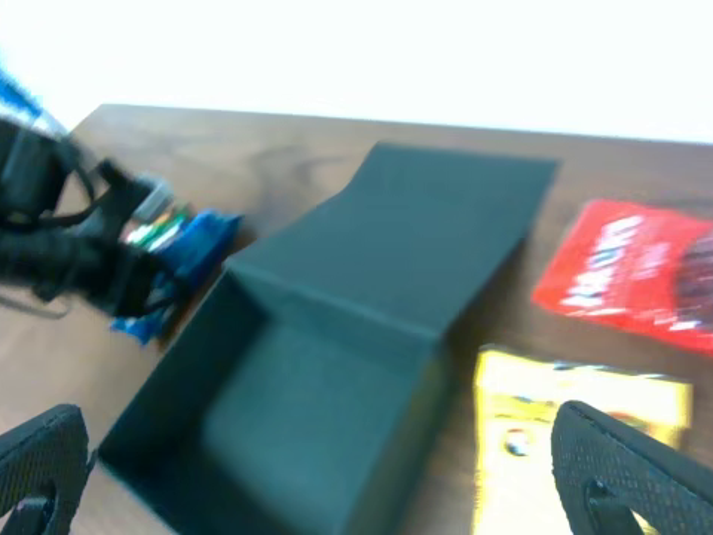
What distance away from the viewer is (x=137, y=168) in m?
0.724

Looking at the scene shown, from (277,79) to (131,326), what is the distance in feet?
1.338

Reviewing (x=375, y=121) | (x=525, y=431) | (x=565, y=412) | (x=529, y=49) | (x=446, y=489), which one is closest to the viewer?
(x=565, y=412)

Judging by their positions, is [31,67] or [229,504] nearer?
[229,504]

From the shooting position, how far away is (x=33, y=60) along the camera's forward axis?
99.3cm

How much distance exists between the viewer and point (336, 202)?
1.663ft

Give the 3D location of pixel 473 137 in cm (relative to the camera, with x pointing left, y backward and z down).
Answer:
(-12.2, -52.4, -13.8)

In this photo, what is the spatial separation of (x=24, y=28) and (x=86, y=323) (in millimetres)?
818

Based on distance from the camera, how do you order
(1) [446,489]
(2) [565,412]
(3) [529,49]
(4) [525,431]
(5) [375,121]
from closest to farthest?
(2) [565,412] → (4) [525,431] → (1) [446,489] → (3) [529,49] → (5) [375,121]

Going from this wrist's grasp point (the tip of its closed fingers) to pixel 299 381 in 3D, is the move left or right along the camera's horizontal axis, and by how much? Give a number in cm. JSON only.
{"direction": "left", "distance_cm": 4.0}

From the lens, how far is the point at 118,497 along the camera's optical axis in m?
0.399

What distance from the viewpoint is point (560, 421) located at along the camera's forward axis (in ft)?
0.307

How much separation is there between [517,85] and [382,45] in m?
0.157

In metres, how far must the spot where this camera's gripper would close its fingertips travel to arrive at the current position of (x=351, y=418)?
0.294

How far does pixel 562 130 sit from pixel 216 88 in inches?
21.24

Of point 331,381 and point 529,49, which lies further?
point 529,49

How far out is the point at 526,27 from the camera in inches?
17.93

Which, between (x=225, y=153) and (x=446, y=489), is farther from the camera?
(x=225, y=153)

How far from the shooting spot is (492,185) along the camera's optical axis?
47.4 cm

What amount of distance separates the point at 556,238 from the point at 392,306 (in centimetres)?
17.1

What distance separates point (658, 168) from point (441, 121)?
8.67 inches

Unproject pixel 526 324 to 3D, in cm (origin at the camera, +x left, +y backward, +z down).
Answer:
(-12.9, -38.2, 4.4)

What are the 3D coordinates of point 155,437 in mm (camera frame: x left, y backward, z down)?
(164, -378, 139)

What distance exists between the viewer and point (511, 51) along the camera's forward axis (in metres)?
0.481

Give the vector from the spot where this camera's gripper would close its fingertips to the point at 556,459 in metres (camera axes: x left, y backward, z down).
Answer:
(-0.047, 0.000, 0.002)

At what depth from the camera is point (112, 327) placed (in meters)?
0.495

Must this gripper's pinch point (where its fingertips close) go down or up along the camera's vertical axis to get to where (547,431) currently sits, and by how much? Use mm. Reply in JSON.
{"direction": "down", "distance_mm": 64}
